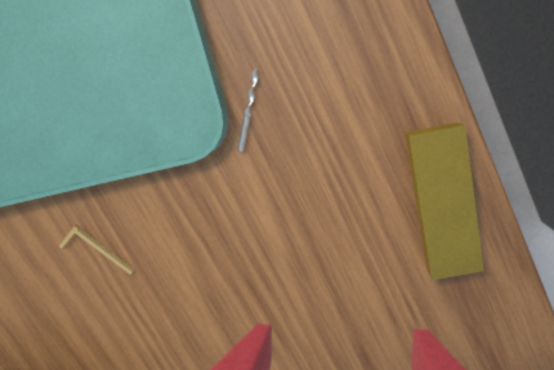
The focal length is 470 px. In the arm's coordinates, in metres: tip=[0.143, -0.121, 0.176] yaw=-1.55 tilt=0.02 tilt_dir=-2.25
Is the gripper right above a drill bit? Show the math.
Drill bit: at (248, 112)
Where the gripper would land: (338, 170)
Gap right in the picture ≈ -0.066 m
Gap up in the picture ≈ 0.041 m
Picture right, in the arm's axes = (cos(yaw), sin(yaw)) = (cos(-1.55), sin(-1.55)) = (0.021, -1.000)
Picture up, in the arm's axes = (-sin(yaw), cos(yaw)) = (1.000, 0.021)
Move = gap right × picture right + gap up × picture up = -0.066 × (0.021, -1.000) + 0.041 × (1.000, 0.021) = (0.040, 0.067) m
Goal = tip + move = (0.143, -0.121) + (0.040, 0.067) = (0.183, -0.054) m
Length of the move = √(0.040² + 0.067²) = 0.078 m
Lined up (within 0.02 m)? 0.078 ≥ 0.02, so no
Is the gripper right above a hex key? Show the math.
Hex key: at (95, 245)
Where the gripper would land: (338, 170)
Gap right in the picture ≈ -0.183 m
Gap up in the picture ≈ -0.062 m
Picture right, in the arm's axes = (cos(yaw), sin(yaw)) = (cos(-1.55), sin(-1.55)) = (0.021, -1.000)
Picture up, in the arm's axes = (-sin(yaw), cos(yaw)) = (1.000, 0.021)
Move = gap right × picture right + gap up × picture up = -0.183 × (0.021, -1.000) + (-0.062) × (1.000, 0.021) = (-0.066, 0.182) m
Goal = tip + move = (0.143, -0.121) + (-0.066, 0.182) = (0.077, 0.061) m
Length of the move = √((-0.066)² + 0.182²) = 0.194 m
Lined up (within 0.02 m)? 0.194 ≥ 0.02, so no
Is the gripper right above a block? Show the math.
Block: at (445, 200)
Where the gripper would land: (338, 170)
Gap right in the picture ≈ 0.076 m
Gap up in the picture ≈ -0.015 m
Picture right, in the arm's axes = (cos(yaw), sin(yaw)) = (cos(-1.55), sin(-1.55)) = (0.021, -1.000)
Picture up, in the arm's axes = (-sin(yaw), cos(yaw)) = (1.000, 0.021)
Move = gap right × picture right + gap up × picture up = 0.076 × (0.021, -1.000) + (-0.015) × (1.000, 0.021) = (-0.013, -0.076) m
Goal = tip + move = (0.143, -0.121) + (-0.013, -0.076) = (0.130, -0.197) m
Length of the move = √((-0.013)² + (-0.076)²) = 0.077 m
Lined up (within 0.02 m)? 0.077 ≥ 0.02, so no
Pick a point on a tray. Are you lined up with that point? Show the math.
Tray: at (63, 50)
Where the gripper would land: (338, 170)
Gap right in the picture ≈ -0.193 m
Gap up in the picture ≈ 0.079 m
Picture right, in the arm's axes = (cos(yaw), sin(yaw)) = (cos(-1.55), sin(-1.55)) = (0.021, -1.000)
Picture up, in the arm's axes = (-sin(yaw), cos(yaw)) = (1.000, 0.021)
Move = gap right × picture right + gap up × picture up = -0.193 × (0.021, -1.000) + 0.079 × (1.000, 0.021) = (0.075, 0.195) m
Goal = tip + move = (0.143, -0.121) + (0.075, 0.195) = (0.218, 0.074) m
Length of the move = √(0.075² + 0.195²) = 0.209 m
Lined up (within 0.02 m)? 0.209 ≥ 0.02, so no
